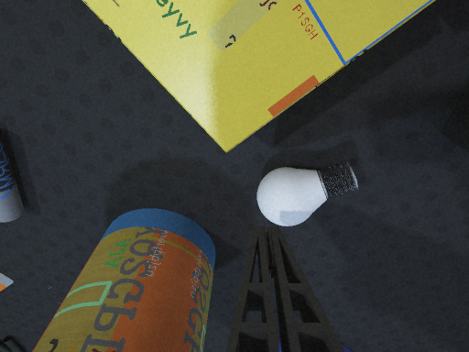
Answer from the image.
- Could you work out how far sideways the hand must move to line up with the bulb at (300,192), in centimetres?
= right by 1.7
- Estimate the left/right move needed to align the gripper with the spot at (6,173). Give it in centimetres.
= left by 12.4
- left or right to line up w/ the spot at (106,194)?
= left
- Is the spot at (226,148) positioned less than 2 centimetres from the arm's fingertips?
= No
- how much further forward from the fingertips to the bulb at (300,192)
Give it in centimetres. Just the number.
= 2.3
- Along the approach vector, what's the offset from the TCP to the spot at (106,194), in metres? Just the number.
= 0.050
